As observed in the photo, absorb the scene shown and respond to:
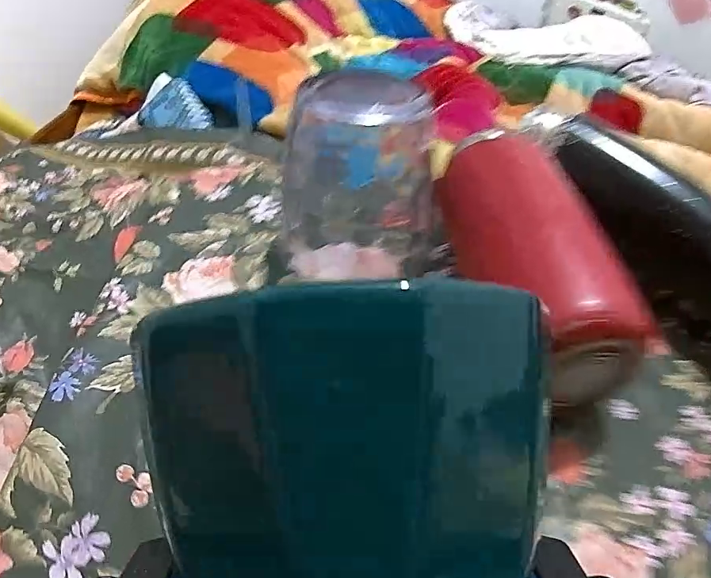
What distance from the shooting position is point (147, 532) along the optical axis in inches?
5.18

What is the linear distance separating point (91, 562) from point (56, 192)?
0.42 metres

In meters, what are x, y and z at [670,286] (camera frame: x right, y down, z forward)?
(0.150, -0.007, 0.199)

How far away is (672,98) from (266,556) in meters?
0.79

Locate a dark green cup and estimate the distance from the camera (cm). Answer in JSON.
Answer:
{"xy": [345, 494], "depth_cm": 6.1}

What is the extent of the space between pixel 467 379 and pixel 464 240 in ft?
0.41

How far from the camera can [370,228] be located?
0.638 feet

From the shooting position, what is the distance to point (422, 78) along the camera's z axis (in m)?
0.59

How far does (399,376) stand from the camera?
0.199ft

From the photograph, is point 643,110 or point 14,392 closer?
point 14,392

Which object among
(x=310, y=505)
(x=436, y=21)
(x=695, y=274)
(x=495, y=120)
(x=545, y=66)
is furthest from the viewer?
(x=436, y=21)

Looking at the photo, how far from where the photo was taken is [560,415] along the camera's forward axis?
0.548 ft

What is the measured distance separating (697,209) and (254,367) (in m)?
0.21

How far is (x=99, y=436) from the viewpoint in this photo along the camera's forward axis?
0.15 m

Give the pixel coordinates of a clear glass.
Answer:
[357, 177]

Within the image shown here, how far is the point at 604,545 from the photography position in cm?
13.2

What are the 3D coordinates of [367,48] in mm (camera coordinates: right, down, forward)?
(19, -388, 715)

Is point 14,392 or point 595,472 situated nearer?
point 595,472

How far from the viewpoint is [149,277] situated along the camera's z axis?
0.21 m
